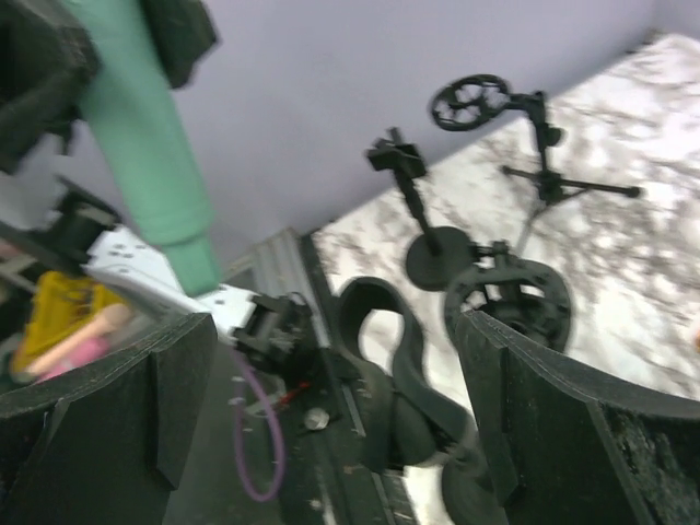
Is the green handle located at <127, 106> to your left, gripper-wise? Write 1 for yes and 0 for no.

1

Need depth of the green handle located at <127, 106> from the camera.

146 mm

